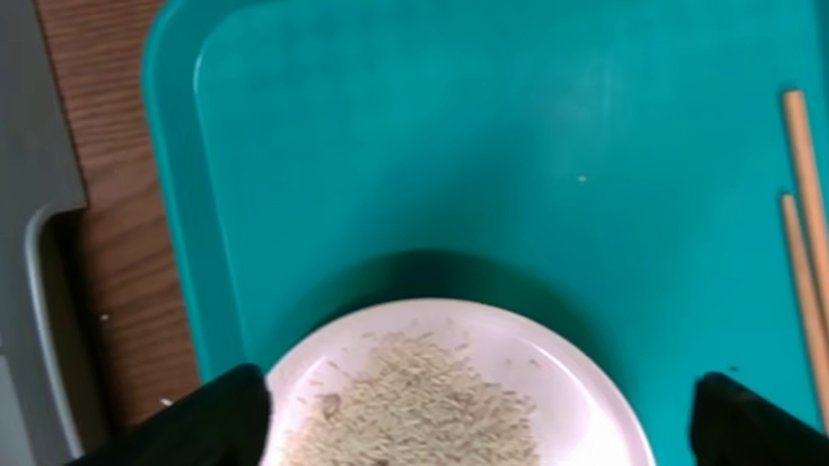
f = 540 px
What vertical correction in the tool frame aligns the tool tip with the smooth white bowl at [596, 453]? Measure in cm.
Answer: 12.3 cm down in the wrist view.
which direction should the robot hand go, and how much, to face the teal serving tray at [465, 95] straight on
Measure in cm.
Answer: That's 0.7 cm left and 1.3 cm up.
How much does the wrist need to advance for the fingertips to be even with the smooth white bowl at [596, 453]? Measure in cm.
Answer: Estimated 8.7 cm.
Need to know: does aligning with the smooth white bowl at [596, 453] require a leftward move of the jaws? Write 1 for yes and 0 for no.
Answer: 0
Question for the scene: gripper goes 7 cm ahead in its facing direction — is the teal serving tray at [465, 95] still beyond it? Write 1 for yes and 0 for no.
Answer: 1
